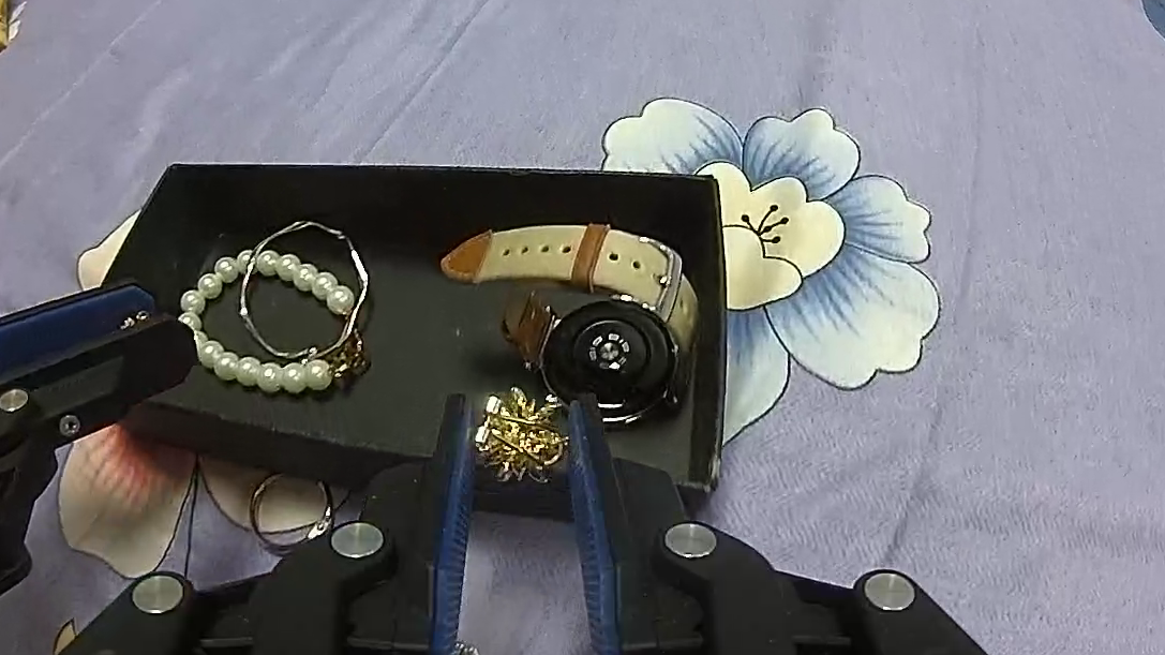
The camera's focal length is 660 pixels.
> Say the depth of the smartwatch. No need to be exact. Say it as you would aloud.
twenty centimetres
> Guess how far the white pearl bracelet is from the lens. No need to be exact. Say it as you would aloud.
twenty centimetres
